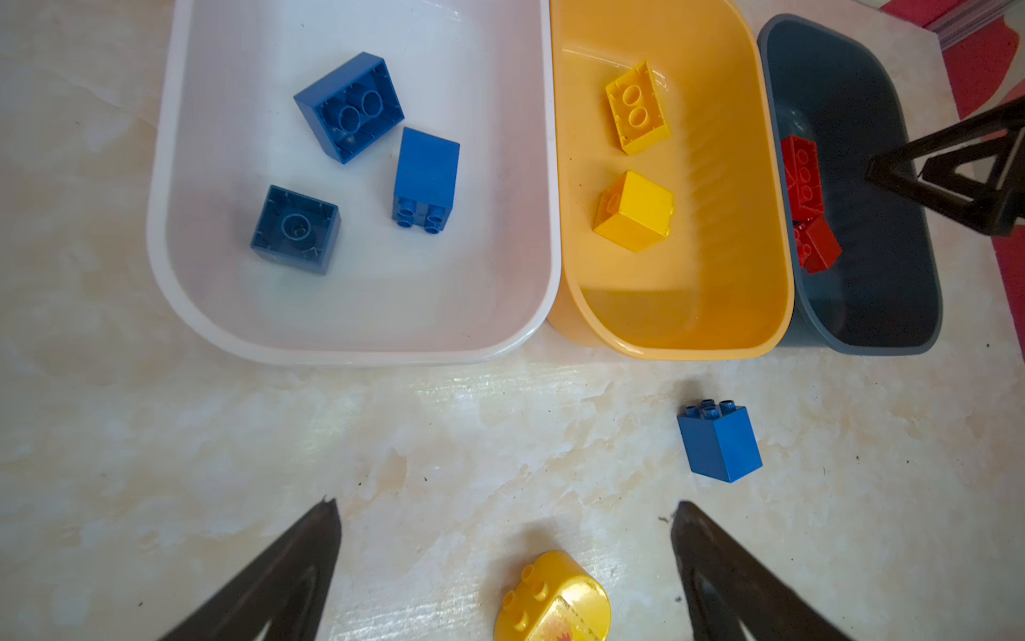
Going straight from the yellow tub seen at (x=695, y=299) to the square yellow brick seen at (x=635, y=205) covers 9.6 cm.
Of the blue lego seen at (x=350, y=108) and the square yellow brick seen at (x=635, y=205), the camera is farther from the square yellow brick.
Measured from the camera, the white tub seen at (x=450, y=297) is 22.2 cm away.
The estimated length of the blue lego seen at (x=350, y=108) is 5.1 cm.
